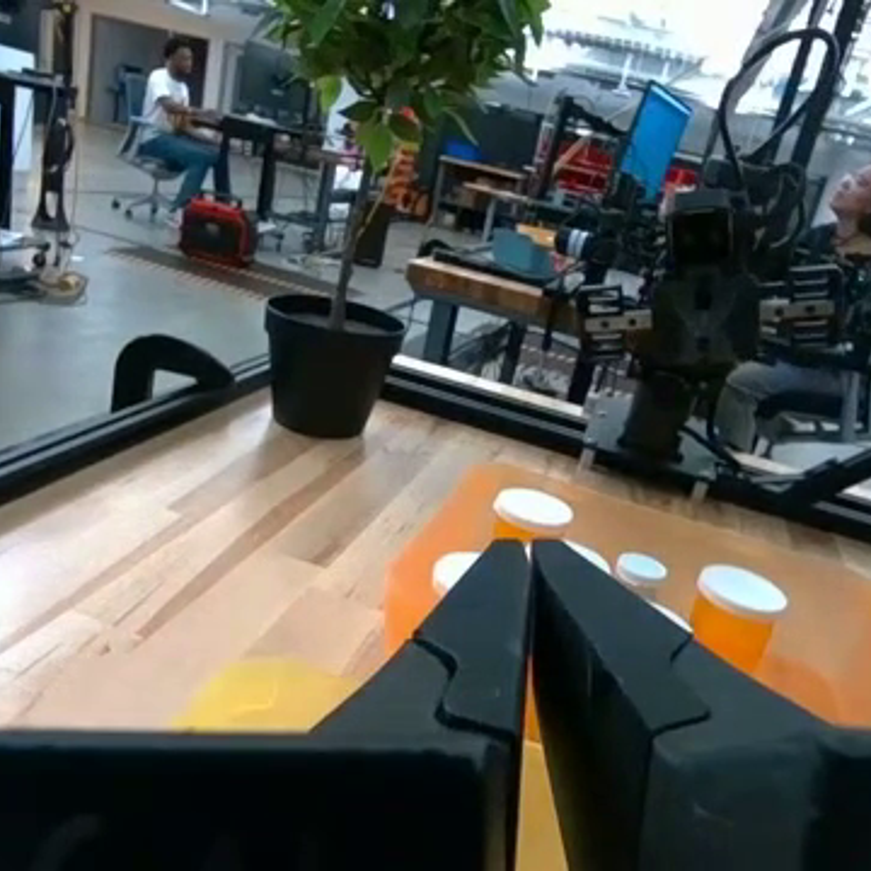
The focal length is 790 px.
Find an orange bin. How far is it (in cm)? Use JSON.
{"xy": [840, 666], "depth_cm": 48.4}
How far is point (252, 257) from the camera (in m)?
5.42
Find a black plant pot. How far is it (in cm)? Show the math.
Pixel: (330, 364)
Opposite edges: (270, 358), (382, 378)
Size in pixels = sqrt((382 - 270)^2 + (378 - 358)^2) = 114 px
Real size: about 9.5 cm
Depth = focal length * real size / size in pixels = 790 * 9.5 / 114 = 65.8 cm
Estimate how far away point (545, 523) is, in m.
0.45
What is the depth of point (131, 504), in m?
0.50
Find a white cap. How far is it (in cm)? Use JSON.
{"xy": [739, 591], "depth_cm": 41.0}
